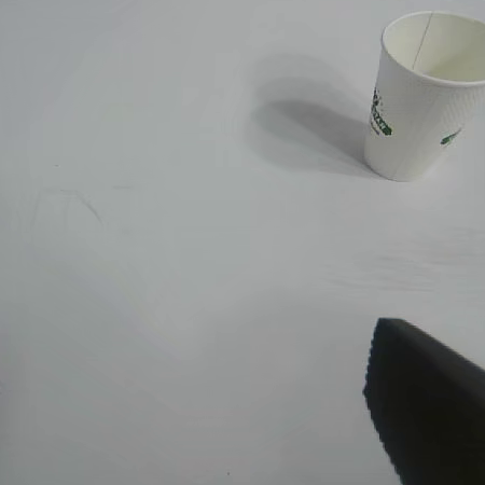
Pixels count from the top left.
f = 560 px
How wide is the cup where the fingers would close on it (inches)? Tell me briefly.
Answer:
About 3.0 in, judging by the image.
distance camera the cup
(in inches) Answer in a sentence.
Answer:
That's 17.6 in.
